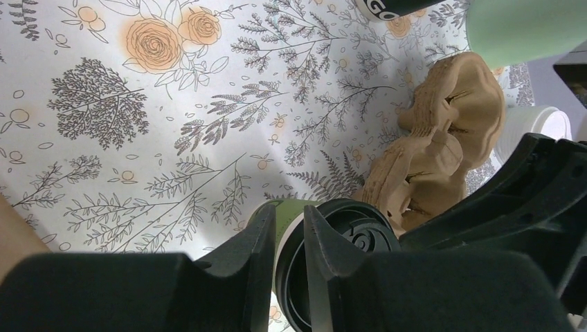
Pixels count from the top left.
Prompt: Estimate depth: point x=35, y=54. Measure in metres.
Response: 0.192m

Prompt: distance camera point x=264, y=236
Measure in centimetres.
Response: 10.0cm

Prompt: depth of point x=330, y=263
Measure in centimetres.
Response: 7.2cm

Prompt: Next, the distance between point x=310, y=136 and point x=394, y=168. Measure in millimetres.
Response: 85mm

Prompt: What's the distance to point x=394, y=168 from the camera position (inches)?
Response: 10.2in

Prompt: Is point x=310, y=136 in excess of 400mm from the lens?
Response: No

